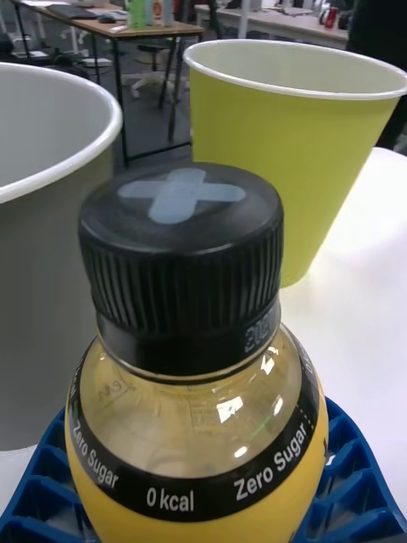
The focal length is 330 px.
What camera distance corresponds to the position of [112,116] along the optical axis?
0.178m

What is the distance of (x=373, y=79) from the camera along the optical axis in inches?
13.28

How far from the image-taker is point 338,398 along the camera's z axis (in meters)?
0.310

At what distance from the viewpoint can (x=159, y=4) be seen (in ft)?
5.497

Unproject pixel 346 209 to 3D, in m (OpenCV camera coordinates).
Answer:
(0.243, -0.107, 0.560)

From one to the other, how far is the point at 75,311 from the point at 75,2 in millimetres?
2887

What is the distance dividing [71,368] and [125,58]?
378.5cm

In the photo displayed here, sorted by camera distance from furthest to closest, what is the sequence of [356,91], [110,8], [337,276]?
[110,8] → [337,276] → [356,91]

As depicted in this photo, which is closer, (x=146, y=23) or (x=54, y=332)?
(x=54, y=332)

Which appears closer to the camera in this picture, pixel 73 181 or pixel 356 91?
pixel 73 181

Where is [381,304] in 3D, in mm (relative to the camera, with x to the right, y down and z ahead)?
(219, 38, 406)

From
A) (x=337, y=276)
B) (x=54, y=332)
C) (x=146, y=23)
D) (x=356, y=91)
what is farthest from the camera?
(x=146, y=23)

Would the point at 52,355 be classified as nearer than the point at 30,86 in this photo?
Yes

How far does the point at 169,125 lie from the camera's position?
8.332ft

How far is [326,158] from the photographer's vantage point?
0.915 ft

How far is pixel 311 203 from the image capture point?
316 mm

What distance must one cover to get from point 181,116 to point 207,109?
102.67 inches

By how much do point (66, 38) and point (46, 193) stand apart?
176.51 inches

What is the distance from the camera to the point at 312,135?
26.1cm

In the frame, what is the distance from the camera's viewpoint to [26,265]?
14.4cm

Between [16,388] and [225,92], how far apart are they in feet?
0.831

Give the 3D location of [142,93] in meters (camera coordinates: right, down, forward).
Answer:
(-0.556, -1.669, 3.078)

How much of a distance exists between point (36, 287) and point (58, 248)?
22mm
